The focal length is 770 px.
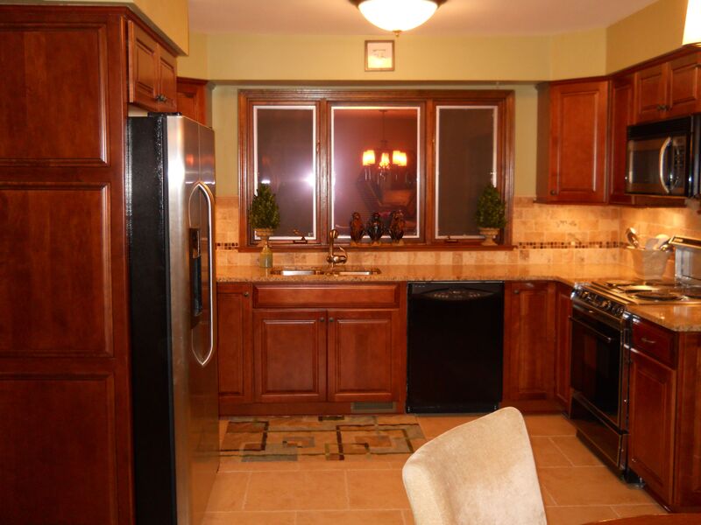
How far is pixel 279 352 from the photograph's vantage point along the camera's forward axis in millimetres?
4953

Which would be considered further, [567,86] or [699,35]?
[567,86]

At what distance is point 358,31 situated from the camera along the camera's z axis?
4.95 metres

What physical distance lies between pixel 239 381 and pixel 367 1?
2490 mm

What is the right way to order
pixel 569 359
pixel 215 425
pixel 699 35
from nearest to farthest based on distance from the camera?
pixel 699 35 → pixel 215 425 → pixel 569 359

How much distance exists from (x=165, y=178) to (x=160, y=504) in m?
1.35

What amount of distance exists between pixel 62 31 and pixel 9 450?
1.71 meters

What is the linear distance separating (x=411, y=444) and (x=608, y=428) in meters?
1.12

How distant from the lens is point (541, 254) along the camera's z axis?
18.3 ft

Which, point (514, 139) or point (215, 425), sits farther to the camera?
point (514, 139)

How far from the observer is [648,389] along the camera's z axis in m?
3.62

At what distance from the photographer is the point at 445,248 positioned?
5.52 metres

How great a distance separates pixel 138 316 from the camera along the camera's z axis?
10.3 feet

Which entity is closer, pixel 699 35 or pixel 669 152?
pixel 699 35

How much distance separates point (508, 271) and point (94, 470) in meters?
3.01

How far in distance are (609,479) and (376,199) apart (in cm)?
250

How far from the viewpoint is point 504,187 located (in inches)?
217

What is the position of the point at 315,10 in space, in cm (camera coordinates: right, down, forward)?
(-20, -145, 442)

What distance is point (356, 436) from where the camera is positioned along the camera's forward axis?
4676mm

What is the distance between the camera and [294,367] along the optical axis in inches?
195

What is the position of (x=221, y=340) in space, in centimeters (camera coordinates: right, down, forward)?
(-83, 50, 491)

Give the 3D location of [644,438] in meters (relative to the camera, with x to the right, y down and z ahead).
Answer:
(1.41, 0.85, 3.68)

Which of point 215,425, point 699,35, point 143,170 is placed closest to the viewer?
point 699,35
